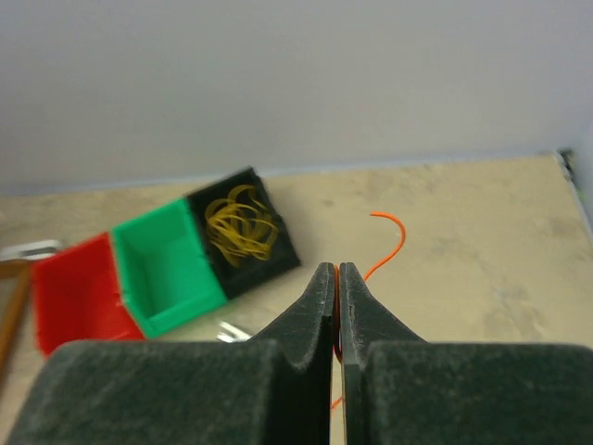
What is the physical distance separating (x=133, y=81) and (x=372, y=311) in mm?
629

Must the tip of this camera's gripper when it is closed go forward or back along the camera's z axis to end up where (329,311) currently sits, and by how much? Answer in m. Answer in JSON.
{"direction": "back", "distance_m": 0.054}

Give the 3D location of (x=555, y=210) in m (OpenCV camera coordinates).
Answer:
(0.410, -0.019, 0.594)

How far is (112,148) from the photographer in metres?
0.747

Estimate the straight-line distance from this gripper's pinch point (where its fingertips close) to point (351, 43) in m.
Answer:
0.470

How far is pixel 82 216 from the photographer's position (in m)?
0.793

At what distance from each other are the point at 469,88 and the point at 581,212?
26.5cm

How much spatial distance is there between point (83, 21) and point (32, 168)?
1.233 feet

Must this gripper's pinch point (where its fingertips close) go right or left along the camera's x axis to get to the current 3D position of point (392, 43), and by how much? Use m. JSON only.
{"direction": "right", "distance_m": 0.114}

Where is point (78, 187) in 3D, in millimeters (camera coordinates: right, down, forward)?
(-427, -68, 842)

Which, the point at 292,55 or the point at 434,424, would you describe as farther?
the point at 292,55

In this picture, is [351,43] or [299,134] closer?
[351,43]

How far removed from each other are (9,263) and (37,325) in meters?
0.198

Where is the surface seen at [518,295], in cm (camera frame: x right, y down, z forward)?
(31.4, 10.3, 53.6)

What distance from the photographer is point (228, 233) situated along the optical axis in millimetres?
621

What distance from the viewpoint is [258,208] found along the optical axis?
682mm

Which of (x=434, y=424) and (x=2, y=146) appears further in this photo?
(x=2, y=146)

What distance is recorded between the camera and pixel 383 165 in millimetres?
717

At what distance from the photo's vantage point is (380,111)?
2.058 ft

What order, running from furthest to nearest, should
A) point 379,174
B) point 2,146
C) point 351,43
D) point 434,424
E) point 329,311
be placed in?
point 2,146, point 379,174, point 351,43, point 329,311, point 434,424

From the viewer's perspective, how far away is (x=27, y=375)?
0.630 metres

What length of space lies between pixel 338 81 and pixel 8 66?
471mm

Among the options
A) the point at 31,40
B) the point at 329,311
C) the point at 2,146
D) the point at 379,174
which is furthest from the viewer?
the point at 2,146

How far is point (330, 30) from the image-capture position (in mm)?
525

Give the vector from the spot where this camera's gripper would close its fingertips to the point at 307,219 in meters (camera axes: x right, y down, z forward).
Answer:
(0.004, -0.023, 0.535)

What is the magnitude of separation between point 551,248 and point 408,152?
28.0 centimetres

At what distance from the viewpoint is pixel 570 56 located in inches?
20.30
